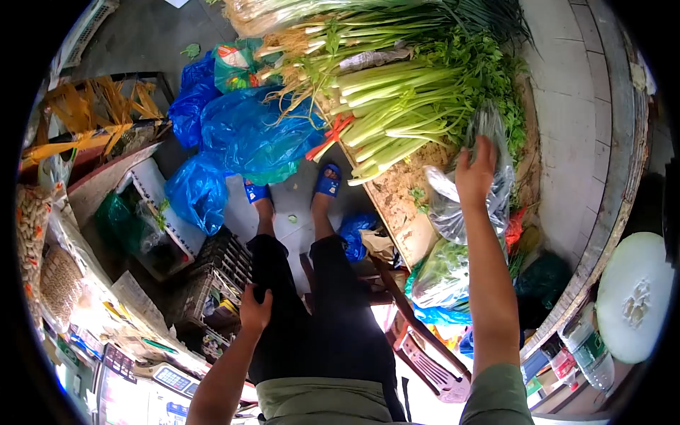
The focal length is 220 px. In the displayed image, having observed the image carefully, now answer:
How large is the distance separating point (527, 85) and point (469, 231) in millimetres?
694

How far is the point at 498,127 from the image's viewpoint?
435 millimetres

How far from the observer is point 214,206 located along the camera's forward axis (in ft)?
2.962

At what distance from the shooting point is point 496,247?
0.336m

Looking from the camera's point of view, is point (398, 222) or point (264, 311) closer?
point (264, 311)

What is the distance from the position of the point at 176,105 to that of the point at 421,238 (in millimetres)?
1053

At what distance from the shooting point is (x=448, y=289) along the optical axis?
0.659 m

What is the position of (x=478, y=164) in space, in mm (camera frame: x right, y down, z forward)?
(279, -105, 395)

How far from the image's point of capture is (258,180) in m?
0.825

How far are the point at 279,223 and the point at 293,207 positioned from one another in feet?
0.393

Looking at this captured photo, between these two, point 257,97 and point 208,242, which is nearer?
point 257,97

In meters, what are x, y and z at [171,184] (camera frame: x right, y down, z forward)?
(-0.808, -0.133, 0.751)

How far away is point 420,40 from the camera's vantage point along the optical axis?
0.359m

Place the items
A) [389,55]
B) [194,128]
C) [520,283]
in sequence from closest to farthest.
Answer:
[389,55] → [194,128] → [520,283]

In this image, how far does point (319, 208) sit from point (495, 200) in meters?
0.747

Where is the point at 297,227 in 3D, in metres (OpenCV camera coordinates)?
(-0.275, 0.074, 1.163)

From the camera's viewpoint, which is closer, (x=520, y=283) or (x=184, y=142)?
(x=184, y=142)

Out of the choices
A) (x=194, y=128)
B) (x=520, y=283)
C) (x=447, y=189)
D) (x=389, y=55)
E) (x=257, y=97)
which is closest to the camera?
(x=389, y=55)

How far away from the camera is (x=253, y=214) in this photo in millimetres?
1049

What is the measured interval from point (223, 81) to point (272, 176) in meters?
0.415

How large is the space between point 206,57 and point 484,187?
3.633 ft

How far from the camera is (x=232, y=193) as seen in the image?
3.227 feet

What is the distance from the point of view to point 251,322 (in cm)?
44.8
